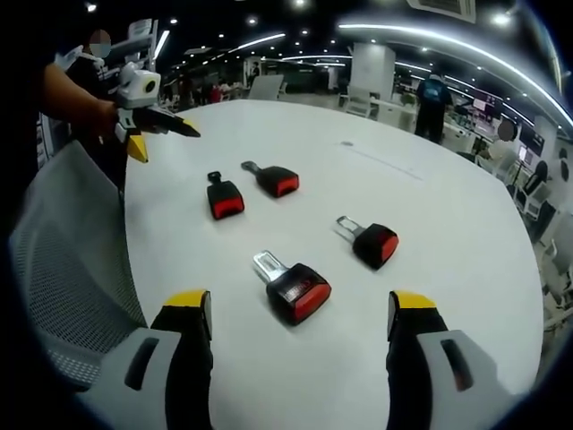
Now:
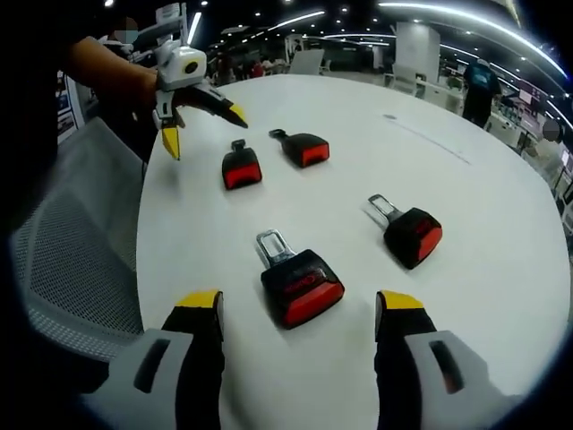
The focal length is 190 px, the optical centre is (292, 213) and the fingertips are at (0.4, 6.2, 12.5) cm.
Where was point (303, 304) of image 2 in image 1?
[304, 302]
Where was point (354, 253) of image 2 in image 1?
[332, 262]
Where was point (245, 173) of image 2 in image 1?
[230, 204]
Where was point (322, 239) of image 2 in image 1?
[305, 255]
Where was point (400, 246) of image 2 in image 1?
[366, 254]
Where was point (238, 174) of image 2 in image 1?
[224, 205]
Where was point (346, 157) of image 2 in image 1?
[313, 185]
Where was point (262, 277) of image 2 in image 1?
[267, 288]
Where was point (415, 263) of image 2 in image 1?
[380, 265]
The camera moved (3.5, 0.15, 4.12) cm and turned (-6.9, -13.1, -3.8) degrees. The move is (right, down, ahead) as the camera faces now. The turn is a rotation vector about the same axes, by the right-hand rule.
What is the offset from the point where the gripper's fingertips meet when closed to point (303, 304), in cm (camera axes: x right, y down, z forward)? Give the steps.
Match in image 1: (304, 302)
Lens distortion: small
Without the rotation = (304, 302) rotated by (6.9, 13.1, 3.8) degrees = (342, 280)
Shift in x = 342 − 303 = 39 px
Pixels from centre = 342 − 292 = 50 px
Depth = (focal length × move right − pixels from centre × move ahead) / shift = (190 × 3.5 − 50 × 4.12) / 39 = (665 − 206) / 39 = 459 / 39 = 11.8 cm
Right of the camera ≈ 0.8 cm
Down from the camera ≈ 6.2 cm
From the fingertips = (right, down, depth) − fingertips = (0.8, 6.2, 11.8) − (0.4, 6.2, 12.5) = (0.4, 0.0, -0.7) cm
Is that point where the fingertips would close? yes
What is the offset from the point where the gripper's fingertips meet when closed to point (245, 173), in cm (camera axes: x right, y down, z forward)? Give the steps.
Match in image 1: (230, 204)
Lens distortion: small
Without the rotation = (230, 204) rotated by (6.9, 13.1, 3.8) degrees = (276, 179)
Shift in x = 276 − 245 = 31 px
Pixels from centre = 276 − 292 = -16 px
Depth = (focal length × move right − pixels from centre × move ahead) / shift = (190 × 3.5 − (-16) × 4.12) / 31 = (665 − (-65.92)) / 31 = 730.92 / 31 = 23.6 cm
Right of the camera = (x − centre x) × depth / focal length = (245 − 292) × 23.6 / 190 = -5.8 cm
Down from the camera = (y − centre y) × depth / focal length = (173 − 213) × 23.6 / 190 = -5.0 cm
From the fingertips = (right, down, depth) − fingertips = (-5.8, -5.0, 23.6) − (0.4, 6.2, 12.5) = (-6.2, -11.2, 11.1) cm
Is that point where the fingertips would close? no
